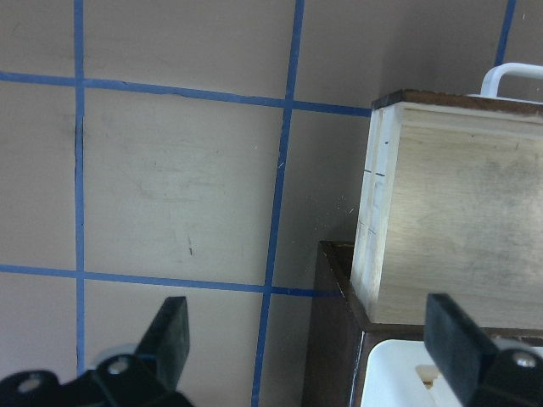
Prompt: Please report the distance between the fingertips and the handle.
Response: approx. 28.3 cm

